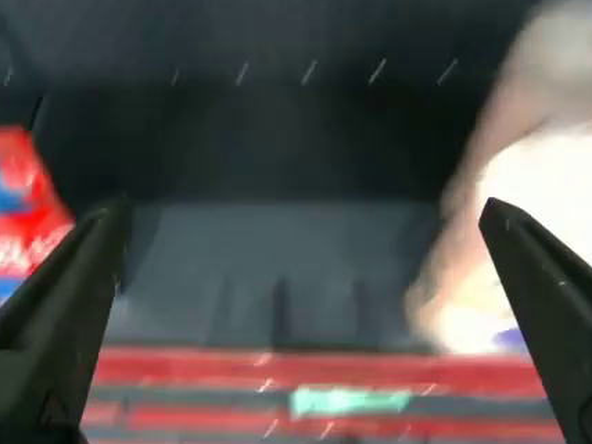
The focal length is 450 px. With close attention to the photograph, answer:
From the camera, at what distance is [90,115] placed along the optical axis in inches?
19.09

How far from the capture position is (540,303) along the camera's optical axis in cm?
10.2

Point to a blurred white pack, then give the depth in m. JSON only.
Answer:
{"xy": [588, 183], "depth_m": 0.213}

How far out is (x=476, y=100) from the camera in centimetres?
48.8

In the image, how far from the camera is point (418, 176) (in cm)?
44.5

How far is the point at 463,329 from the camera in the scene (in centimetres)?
31.7

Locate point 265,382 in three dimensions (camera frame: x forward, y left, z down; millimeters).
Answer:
(366, 25, 130)

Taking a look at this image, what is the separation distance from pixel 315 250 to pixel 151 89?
0.263 meters

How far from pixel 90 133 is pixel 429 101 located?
0.358 metres

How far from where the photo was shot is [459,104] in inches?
19.06

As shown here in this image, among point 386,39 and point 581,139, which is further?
point 386,39

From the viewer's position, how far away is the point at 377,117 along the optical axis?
1.566 ft

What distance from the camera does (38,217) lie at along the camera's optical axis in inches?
11.02

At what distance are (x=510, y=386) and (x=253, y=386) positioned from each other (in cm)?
20.6

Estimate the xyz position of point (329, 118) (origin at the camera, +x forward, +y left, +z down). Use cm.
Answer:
(47.7, -3.4, -10.7)

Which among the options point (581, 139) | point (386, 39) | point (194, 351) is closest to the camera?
point (581, 139)

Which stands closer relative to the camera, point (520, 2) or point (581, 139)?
point (581, 139)

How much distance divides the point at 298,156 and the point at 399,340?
0.201 metres
